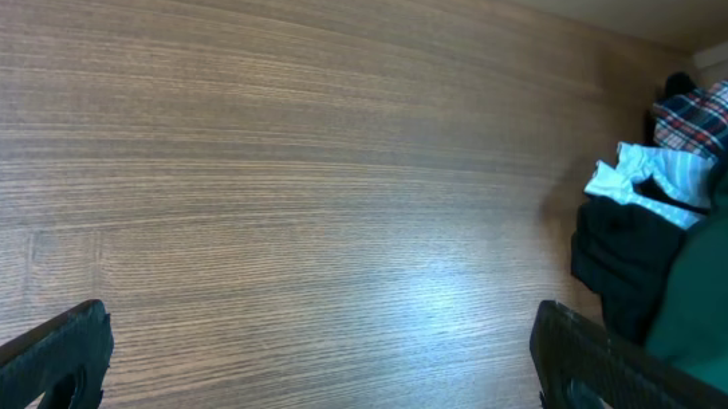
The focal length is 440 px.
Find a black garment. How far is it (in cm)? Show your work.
Location: (626, 242)
Edge pixels: (602, 304), (637, 205)
Span in pixels = √((637 - 602)² + (304 - 205)²) = 105 px
Real span ≈ 10.9 cm
Distance from the camera = focal length · real span / span in pixels = 440 · 10.9 / 105 = 45.7 cm
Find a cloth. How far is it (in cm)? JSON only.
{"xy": [704, 118], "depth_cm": 51.5}
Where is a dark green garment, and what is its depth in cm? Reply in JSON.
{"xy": [701, 334], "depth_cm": 37.7}
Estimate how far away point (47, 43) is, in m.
0.30
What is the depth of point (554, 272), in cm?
43.7
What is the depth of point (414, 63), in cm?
44.9
